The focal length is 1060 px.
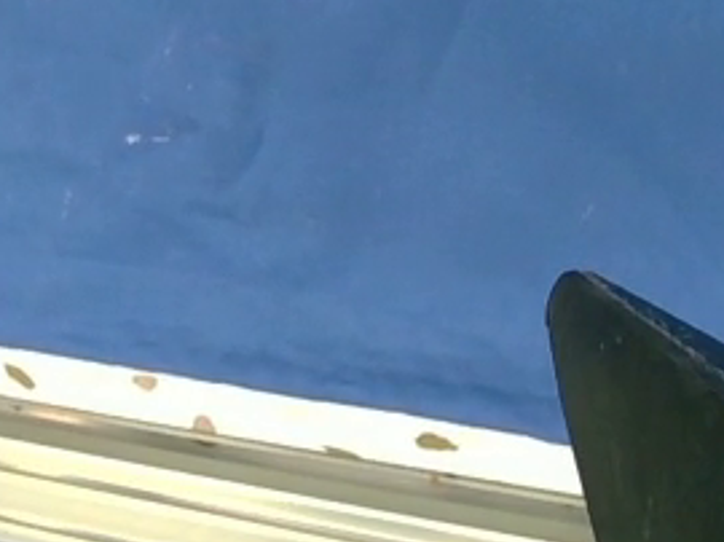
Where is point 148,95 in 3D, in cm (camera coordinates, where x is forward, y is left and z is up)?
(27.9, 5.8, 4.7)

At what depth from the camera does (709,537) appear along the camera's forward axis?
4.04 inches

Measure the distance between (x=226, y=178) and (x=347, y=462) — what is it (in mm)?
112

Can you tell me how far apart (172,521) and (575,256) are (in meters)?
0.20

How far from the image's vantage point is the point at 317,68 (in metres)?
0.26

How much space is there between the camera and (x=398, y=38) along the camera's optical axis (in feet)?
0.83

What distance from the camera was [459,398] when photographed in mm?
298

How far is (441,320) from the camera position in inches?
11.53

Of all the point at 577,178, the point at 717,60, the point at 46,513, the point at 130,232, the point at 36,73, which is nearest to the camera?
the point at 717,60

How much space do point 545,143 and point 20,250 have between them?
16.7cm

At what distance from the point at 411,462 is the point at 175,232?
107 millimetres

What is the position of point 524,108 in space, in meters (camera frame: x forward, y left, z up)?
(0.255, -0.039, 0.039)

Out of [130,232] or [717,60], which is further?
[130,232]

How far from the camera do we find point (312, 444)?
35.0cm

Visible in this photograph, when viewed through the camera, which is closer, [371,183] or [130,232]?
[371,183]

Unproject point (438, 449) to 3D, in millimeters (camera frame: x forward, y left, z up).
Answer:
(337, -23, -54)

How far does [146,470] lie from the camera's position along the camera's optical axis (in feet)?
1.25

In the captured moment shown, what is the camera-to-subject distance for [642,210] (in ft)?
0.86

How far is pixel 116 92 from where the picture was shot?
28.1 centimetres

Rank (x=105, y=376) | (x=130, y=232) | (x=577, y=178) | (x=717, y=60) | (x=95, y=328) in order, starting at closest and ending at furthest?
(x=717, y=60)
(x=577, y=178)
(x=130, y=232)
(x=95, y=328)
(x=105, y=376)

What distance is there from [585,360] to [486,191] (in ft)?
0.45

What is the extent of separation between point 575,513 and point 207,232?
0.14 m

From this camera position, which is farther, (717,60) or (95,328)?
(95,328)
